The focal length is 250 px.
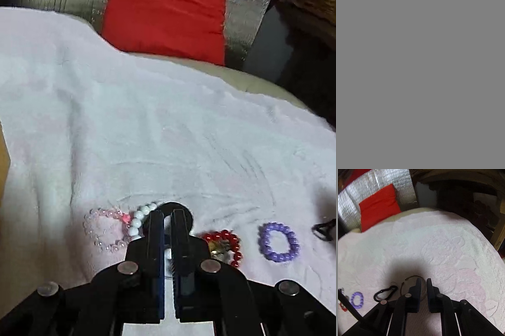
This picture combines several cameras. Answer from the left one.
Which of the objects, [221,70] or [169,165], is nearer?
[169,165]

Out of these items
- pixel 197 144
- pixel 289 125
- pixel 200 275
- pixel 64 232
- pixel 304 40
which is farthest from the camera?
pixel 304 40

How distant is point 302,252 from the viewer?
0.874 ft

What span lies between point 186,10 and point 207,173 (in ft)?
1.99

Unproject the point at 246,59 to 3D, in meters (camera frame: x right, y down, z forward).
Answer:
(0.342, -0.463, 0.993)

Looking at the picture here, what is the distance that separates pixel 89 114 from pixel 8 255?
0.23 metres

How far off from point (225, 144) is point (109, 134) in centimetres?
17.0

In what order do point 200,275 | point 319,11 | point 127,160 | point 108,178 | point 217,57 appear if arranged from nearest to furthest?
1. point 200,275
2. point 108,178
3. point 127,160
4. point 319,11
5. point 217,57

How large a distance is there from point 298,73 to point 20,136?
1.12 metres

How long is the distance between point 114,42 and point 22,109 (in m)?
0.41

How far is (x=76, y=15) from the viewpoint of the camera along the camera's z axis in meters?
0.78

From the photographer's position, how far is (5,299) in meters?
0.16

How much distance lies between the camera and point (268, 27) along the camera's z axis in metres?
0.88

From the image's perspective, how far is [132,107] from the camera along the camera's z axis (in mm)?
385

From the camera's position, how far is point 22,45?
403mm

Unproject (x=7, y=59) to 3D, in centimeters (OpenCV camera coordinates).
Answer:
(-31.0, -20.5, 38.7)

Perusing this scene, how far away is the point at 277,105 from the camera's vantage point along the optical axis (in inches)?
21.24

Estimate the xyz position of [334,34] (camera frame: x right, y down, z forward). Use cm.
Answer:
(50.0, -38.4, 55.6)

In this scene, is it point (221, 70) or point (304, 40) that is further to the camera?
point (304, 40)

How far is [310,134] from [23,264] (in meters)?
0.55

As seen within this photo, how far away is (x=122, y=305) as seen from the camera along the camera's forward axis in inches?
2.71

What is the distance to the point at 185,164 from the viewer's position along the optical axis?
1.056ft

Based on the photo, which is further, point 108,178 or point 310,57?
point 310,57
